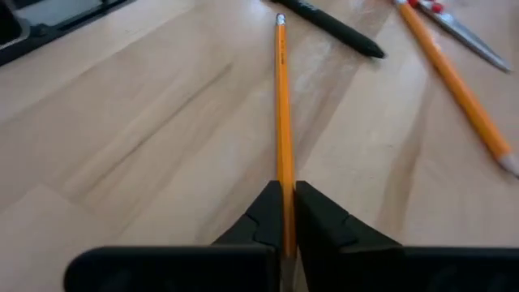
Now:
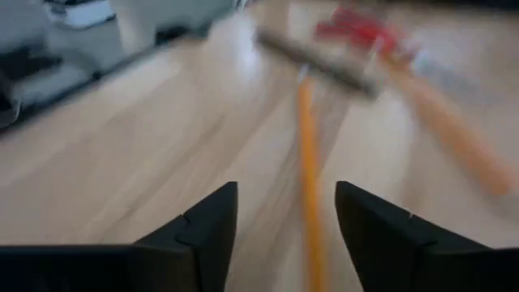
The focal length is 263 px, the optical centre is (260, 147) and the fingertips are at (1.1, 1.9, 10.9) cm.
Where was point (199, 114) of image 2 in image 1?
[204, 60]
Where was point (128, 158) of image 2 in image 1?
[132, 96]
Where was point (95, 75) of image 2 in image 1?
[102, 6]
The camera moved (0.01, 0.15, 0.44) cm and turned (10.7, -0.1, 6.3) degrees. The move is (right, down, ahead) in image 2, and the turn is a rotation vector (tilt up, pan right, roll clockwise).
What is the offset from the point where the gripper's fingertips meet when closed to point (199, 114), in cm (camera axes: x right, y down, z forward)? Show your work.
Same point in image 1: (204, 60)
Lens distortion: small
Corrected for the turn = (204, 60) rotated by (-10.7, 0.1, -6.3) degrees = (201, 118)
Parallax in y = 118 − 114 = 4 px, too small to triangulate
Estimated depth ≈ 17.5 cm
Right of the camera = (x − centre x) × depth / focal length = (199 − 260) × 17.5 / 263 = -4.1 cm
Down from the camera = (y − centre y) × depth / focal length = (114 − 147) × 17.5 / 263 = -2.2 cm
Offset = (right, down, depth) − fingertips = (-4.1, -2.2, 17.5) − (1.1, 1.9, 10.9) = (-5.2, -4.1, 6.6) cm
Between the fingers? no
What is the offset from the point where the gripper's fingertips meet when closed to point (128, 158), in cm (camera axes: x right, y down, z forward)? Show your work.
Same point in image 1: (132, 96)
Lens distortion: small
Corrected for the turn = (132, 96) rotated by (-10.7, 0.1, -6.3) degrees = (132, 160)
Parallax in x = 132 − 128 = 4 px, too small to triangulate
Estimated depth ≈ 14.5 cm
Right of the camera = (x − centre x) × depth / focal length = (128 − 260) × 14.5 / 263 = -7.3 cm
Down from the camera = (y − centre y) × depth / focal length = (158 − 147) × 14.5 / 263 = 0.6 cm
Offset = (right, down, depth) − fingertips = (-7.3, 0.6, 14.5) − (1.1, 1.9, 10.9) = (-8.4, -1.3, 3.6) cm
Between the fingers? no
